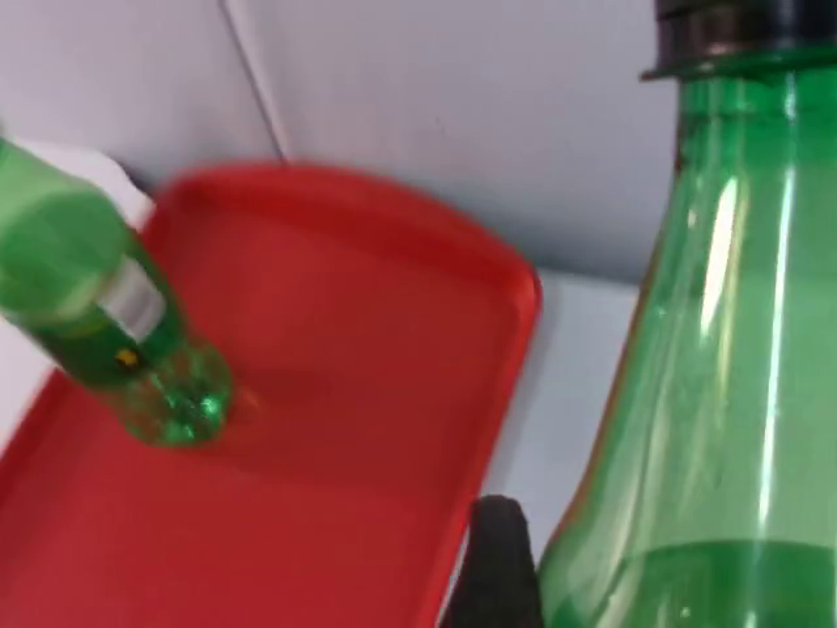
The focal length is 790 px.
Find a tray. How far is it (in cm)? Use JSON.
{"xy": [370, 319], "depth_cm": 48.9}
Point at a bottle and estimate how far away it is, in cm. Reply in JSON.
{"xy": [83, 288], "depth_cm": 31.7}
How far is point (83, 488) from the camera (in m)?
0.448
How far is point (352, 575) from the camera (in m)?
0.414
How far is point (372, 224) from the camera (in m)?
0.492
